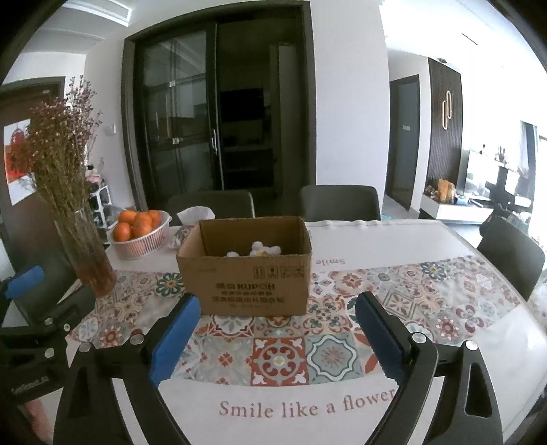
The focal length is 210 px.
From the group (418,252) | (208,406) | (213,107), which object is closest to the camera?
(208,406)

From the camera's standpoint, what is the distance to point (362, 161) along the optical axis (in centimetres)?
144.8

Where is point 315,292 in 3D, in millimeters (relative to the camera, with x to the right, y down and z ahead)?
(88, 128, 460)

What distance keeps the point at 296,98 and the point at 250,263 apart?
5.213 ft

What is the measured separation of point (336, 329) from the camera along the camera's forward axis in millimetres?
365

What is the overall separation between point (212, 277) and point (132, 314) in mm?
259

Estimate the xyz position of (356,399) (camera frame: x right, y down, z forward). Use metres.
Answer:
(0.123, 0.252, 0.234)

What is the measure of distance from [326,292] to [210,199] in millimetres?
562

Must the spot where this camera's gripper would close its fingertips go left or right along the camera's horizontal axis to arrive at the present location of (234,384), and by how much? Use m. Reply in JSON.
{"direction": "left", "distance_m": 0.069}

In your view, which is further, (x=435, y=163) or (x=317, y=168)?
(x=435, y=163)

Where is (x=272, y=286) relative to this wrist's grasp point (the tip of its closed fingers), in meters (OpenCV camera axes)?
(-0.008, 0.051, 0.227)

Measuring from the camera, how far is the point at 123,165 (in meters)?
1.402

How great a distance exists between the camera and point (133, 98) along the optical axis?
119.7 cm

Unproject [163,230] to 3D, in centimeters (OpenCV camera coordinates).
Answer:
(-38.7, -1.7, 64.8)

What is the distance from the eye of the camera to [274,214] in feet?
6.230

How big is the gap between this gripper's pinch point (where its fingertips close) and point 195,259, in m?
0.242

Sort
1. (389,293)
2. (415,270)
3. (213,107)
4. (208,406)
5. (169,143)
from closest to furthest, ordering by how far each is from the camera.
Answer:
(208,406)
(389,293)
(415,270)
(213,107)
(169,143)

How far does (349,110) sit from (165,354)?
163.1 centimetres

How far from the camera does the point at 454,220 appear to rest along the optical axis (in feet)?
6.651

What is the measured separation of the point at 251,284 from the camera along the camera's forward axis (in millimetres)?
354

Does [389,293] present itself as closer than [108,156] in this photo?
Yes

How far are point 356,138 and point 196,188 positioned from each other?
1.342 metres

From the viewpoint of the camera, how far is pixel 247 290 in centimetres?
36.1

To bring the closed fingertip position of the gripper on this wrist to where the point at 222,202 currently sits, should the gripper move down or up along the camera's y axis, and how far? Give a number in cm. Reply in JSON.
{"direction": "up", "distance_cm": 16.5}

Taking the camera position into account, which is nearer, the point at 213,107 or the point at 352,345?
the point at 352,345

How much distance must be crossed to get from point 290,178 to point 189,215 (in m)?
1.248

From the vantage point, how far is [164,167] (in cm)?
155.9
